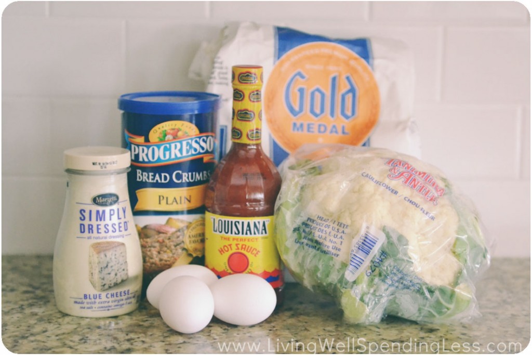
What's the z-distance of the louisiana hot sauce bottle located at (243, 193) from the camera?
[A] 0.86 m
[B] 0.49 m
A

How much length does the progresso bread crumbs canister located at (170, 172) have?
[A] 0.04 m
[B] 0.30 m
[C] 0.16 m
[D] 0.08 m
C

Can I get the width of the plastic bag of cauliflower located at (378, 234)?
[A] 0.09 m
[B] 0.04 m
[C] 0.18 m
C

What's the biggest dimension of the blue plastic canister lid located at (169, 103)?
[A] 0.03 m
[B] 0.16 m
[C] 0.05 m
[D] 0.09 m
D

